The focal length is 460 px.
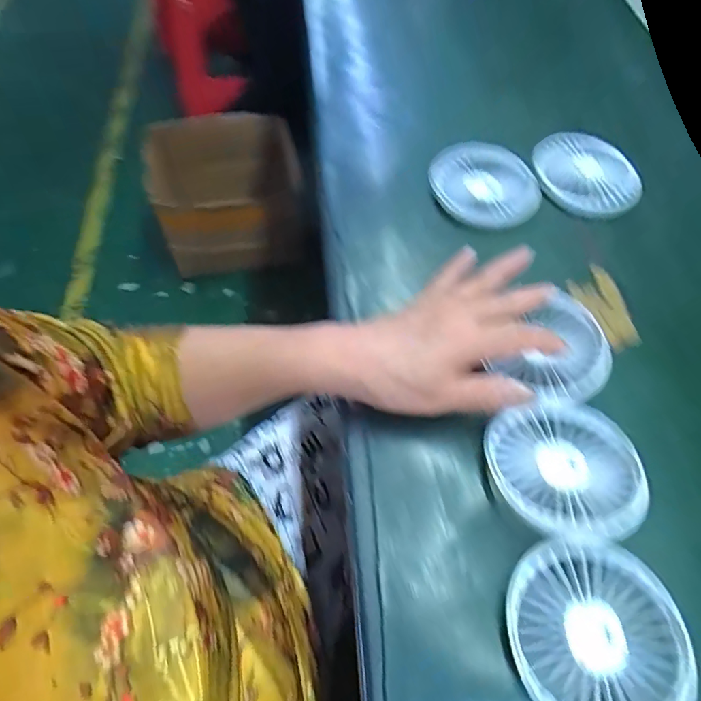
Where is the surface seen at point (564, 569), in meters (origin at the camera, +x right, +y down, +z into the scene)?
(0.120, 0.122, 0.258)

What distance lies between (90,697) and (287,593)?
21.2 cm

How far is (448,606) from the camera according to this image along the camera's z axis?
26.7 centimetres

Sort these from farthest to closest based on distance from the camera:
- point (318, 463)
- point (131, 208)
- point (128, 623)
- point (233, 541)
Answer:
point (131, 208) > point (318, 463) > point (233, 541) > point (128, 623)

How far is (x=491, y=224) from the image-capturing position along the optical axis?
393 mm

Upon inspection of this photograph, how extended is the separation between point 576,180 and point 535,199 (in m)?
0.052

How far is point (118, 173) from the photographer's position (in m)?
1.305

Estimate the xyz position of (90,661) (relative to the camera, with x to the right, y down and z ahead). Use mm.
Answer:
(-101, 121, 178)

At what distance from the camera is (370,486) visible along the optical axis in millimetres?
292

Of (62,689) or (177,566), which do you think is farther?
(177,566)

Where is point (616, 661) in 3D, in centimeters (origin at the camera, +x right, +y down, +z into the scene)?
(13.5, 15.8, 23.5)

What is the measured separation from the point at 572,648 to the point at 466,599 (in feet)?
0.186

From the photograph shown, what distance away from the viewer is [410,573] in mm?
270

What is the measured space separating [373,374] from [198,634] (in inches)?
6.21

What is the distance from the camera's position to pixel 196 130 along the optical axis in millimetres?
1136

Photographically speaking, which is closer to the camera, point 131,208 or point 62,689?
point 62,689

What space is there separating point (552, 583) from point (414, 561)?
0.076 meters

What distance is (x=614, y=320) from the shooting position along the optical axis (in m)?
0.348

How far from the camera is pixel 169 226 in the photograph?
3.315ft

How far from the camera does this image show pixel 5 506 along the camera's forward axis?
6.19 inches

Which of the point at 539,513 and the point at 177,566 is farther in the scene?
the point at 539,513

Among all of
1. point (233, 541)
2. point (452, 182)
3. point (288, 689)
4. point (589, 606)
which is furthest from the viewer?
point (452, 182)

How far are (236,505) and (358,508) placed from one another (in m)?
0.187
